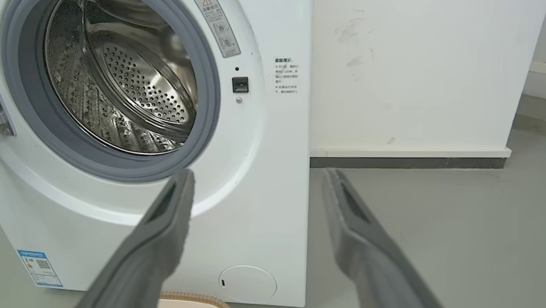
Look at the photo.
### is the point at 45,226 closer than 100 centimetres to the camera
Yep.

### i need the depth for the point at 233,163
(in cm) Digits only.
52

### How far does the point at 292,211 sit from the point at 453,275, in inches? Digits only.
19

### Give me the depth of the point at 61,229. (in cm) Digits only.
60

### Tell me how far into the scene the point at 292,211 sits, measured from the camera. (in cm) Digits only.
54

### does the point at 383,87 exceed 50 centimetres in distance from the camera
Yep.

